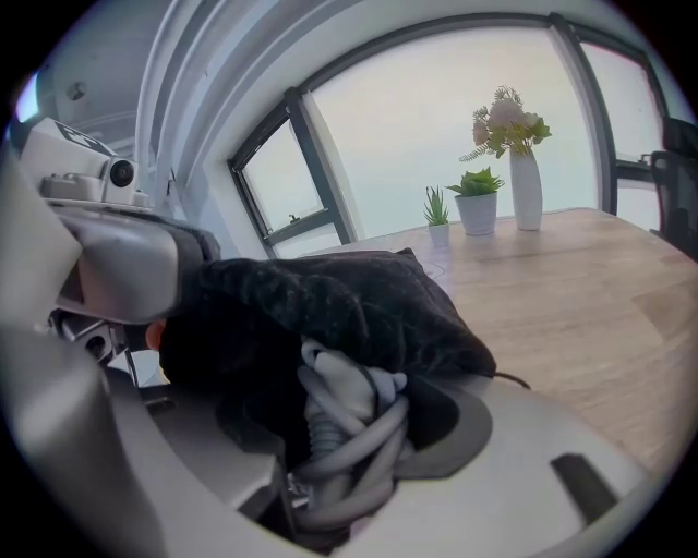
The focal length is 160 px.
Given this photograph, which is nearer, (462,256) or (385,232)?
(462,256)

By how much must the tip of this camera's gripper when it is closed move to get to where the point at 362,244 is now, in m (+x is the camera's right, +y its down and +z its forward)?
(0.046, -0.184, 0.517)

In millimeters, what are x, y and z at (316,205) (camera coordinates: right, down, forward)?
(-266, -549, 1157)

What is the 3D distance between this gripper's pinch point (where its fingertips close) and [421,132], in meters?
1.055

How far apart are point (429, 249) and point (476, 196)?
0.165 metres

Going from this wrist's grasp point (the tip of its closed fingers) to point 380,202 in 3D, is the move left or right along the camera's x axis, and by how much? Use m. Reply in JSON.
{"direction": "right", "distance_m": 0.181}

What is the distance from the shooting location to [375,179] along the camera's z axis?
0.905 m

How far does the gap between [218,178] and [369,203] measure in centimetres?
141.4

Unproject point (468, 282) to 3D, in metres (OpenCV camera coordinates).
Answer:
(0.176, 0.006, 0.220)

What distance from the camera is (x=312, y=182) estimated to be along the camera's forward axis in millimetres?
1063

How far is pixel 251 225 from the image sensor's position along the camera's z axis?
142.7cm

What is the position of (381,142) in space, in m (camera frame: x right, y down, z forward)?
(0.163, -0.775, 0.770)

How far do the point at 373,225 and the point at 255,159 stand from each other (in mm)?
1178

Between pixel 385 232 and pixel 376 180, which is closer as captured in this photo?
pixel 376 180

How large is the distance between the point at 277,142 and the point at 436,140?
108.7 cm

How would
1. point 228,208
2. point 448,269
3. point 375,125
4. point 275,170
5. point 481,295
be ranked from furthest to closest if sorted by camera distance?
point 228,208 → point 275,170 → point 375,125 → point 448,269 → point 481,295

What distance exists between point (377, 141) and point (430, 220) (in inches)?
29.50

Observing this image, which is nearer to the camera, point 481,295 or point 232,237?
point 481,295

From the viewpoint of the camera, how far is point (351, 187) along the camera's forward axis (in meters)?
0.996

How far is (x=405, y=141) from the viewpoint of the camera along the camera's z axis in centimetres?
71.7

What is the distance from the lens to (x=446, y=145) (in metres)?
0.641

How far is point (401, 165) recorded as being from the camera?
0.797 meters

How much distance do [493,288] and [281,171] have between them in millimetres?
1456

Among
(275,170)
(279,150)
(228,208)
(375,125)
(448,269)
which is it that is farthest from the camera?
(228,208)

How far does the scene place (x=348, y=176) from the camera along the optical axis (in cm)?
95.9

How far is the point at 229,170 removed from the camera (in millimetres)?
1203
